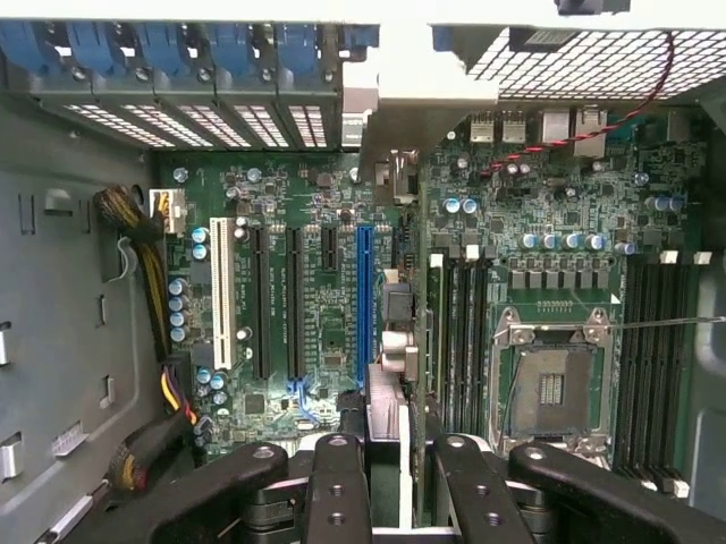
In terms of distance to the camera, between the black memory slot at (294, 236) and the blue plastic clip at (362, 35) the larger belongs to the black memory slot.
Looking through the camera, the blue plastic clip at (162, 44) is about thirteen centimetres away.
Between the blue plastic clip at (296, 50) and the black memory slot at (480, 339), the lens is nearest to the blue plastic clip.
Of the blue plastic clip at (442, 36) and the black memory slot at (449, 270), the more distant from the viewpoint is the black memory slot.
